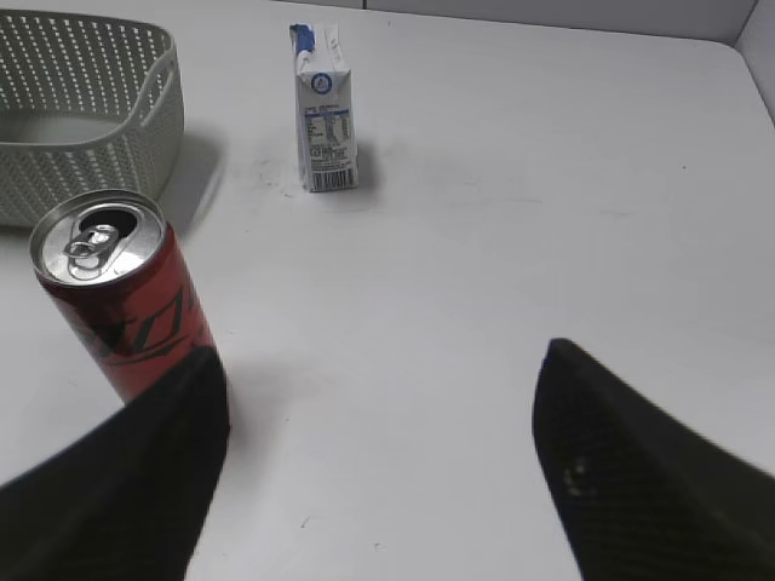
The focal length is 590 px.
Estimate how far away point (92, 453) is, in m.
0.079
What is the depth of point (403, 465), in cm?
33.5
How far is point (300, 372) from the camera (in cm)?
37.4
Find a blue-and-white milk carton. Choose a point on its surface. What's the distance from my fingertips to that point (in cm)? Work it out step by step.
Where the fingertips would meet: pixel (384, 393), depth ≈ 12.1 cm
Blue-and-white milk carton: pixel (323, 127), depth ≈ 43.7 cm
Forward = object depth - fingertip depth = 43.7 - 12.1 = 31.6 cm
Right of the fingertips ≈ -4.7 cm
Down from the fingertips ≈ -12.9 cm
Straight-line distance = sqrt(forward^2 + right^2 + down^2) = sqrt(31.6^2 + (-4.7)^2 + (-12.9)^2) = 34.5 cm
